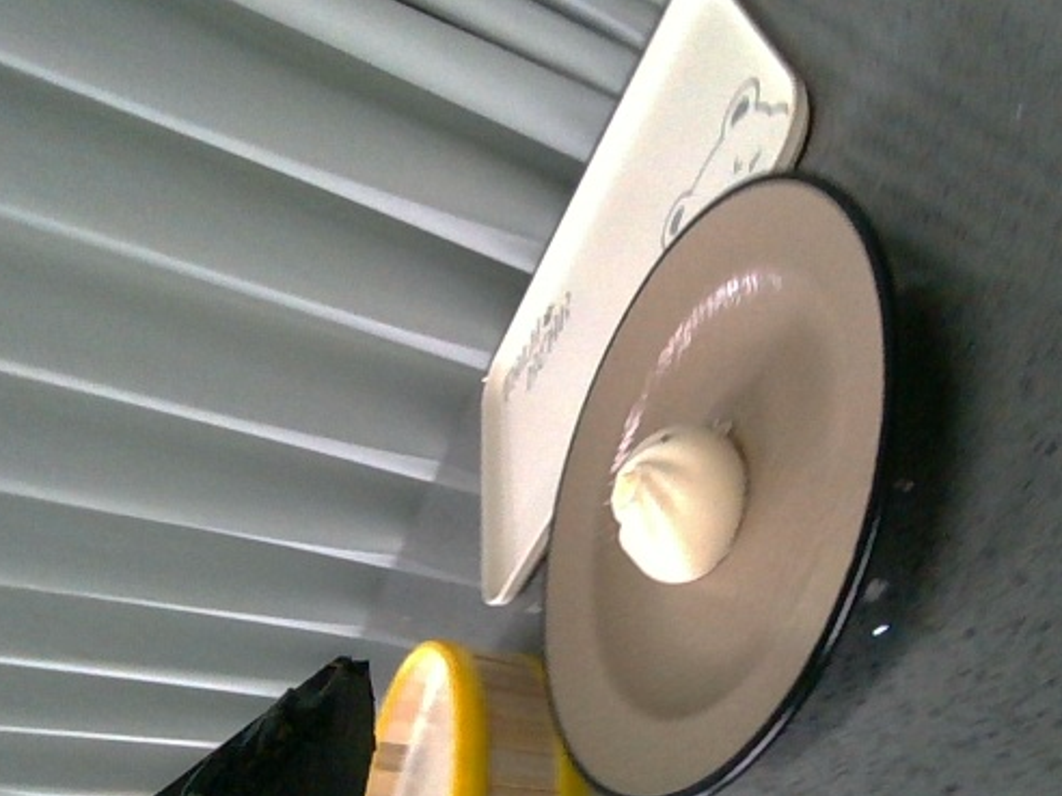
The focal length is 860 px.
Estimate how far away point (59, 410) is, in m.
0.827
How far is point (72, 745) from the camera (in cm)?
113.8
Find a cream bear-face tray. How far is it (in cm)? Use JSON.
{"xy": [709, 115], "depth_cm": 48.5}
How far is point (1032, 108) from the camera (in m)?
0.257
